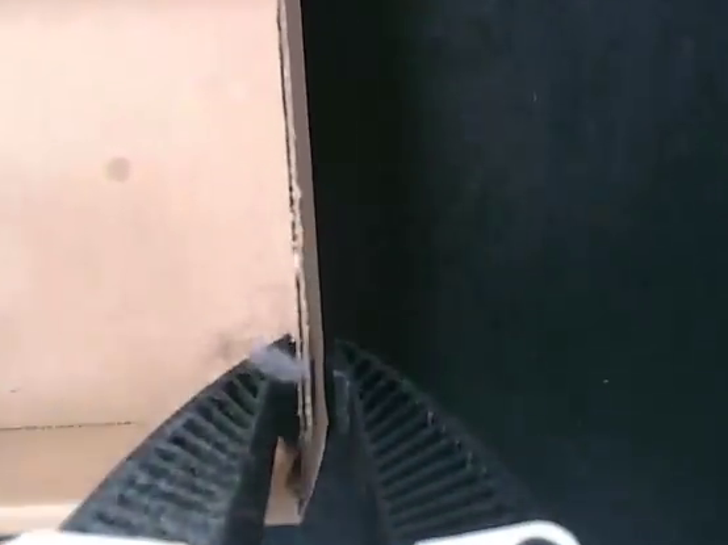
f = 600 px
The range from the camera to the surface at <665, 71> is 14.8 cm.
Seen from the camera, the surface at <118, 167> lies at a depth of 14.7 cm.
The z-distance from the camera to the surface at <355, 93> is 15.3 cm.
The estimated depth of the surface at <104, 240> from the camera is 14.9 cm.
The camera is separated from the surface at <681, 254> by 14.8 cm.
